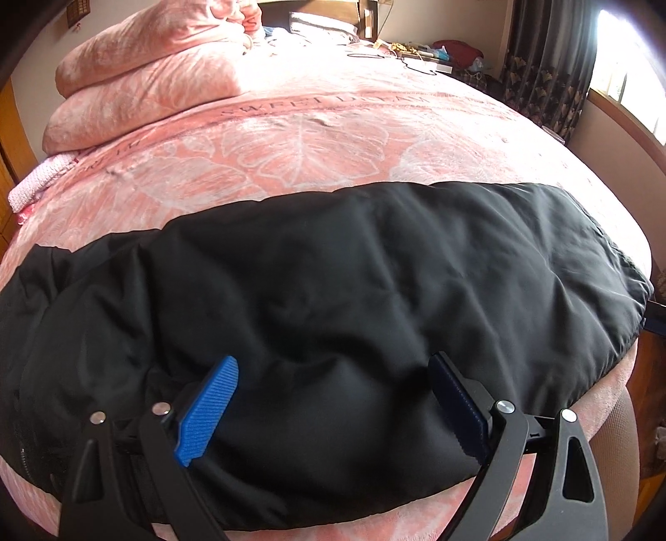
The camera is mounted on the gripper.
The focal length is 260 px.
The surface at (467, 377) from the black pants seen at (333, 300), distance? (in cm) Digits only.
7.9
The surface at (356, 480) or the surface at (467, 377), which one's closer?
surface at (356, 480)
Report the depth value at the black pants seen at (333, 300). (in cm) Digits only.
12.8
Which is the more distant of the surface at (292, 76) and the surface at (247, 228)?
surface at (292, 76)
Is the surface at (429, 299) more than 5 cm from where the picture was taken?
Yes
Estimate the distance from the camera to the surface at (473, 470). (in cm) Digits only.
7.9
